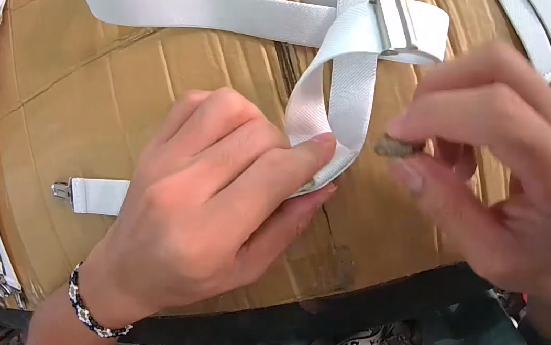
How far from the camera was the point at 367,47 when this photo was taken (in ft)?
0.387

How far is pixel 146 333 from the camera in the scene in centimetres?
24.5

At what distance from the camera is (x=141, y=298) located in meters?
0.150

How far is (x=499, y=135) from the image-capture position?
0.080 meters

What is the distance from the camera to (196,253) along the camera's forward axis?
0.114m

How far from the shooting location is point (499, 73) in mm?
90

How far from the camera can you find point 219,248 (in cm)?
11.5

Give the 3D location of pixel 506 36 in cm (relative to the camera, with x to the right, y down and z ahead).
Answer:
(15.3, -8.4, 15.7)

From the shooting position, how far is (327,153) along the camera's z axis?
152mm

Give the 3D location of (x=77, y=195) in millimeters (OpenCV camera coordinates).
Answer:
(-142, 20, 201)

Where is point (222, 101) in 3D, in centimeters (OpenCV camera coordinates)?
(-2.2, -2.9, 13.1)

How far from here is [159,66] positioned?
7.44 inches

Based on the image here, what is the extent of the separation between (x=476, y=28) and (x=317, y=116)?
12.3 centimetres
